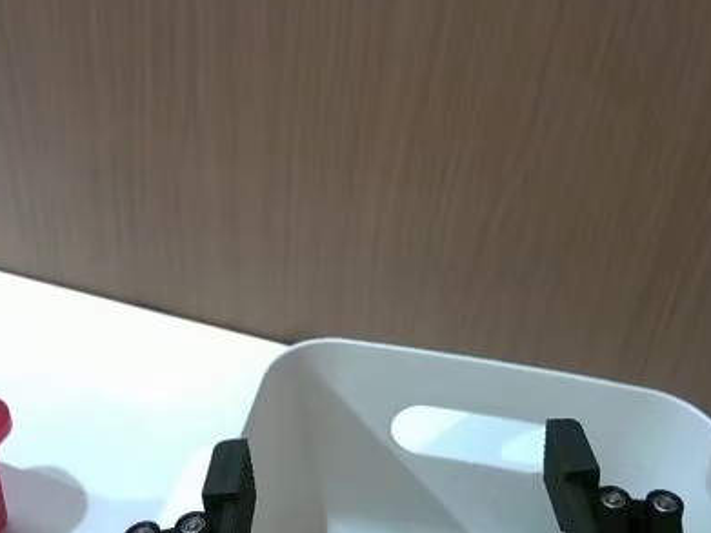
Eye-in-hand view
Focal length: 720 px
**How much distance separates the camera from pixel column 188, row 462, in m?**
0.402 m

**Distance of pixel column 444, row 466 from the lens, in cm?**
34.1 cm

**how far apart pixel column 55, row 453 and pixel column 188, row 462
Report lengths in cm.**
7.2 cm

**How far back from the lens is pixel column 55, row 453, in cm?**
39.9 cm

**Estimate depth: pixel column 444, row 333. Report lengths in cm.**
44.8 cm

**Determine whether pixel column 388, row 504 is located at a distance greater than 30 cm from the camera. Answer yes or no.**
yes

